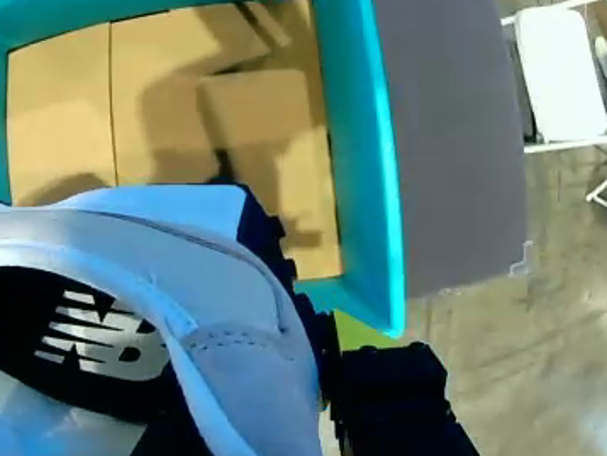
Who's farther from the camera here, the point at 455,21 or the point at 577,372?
point at 577,372
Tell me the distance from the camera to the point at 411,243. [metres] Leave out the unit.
0.369
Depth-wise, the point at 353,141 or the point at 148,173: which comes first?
point at 353,141
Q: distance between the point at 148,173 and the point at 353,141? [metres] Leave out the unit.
0.195
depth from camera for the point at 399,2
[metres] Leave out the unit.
0.321
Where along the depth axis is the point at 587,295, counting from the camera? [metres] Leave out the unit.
1.426
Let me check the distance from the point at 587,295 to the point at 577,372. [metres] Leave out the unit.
0.505
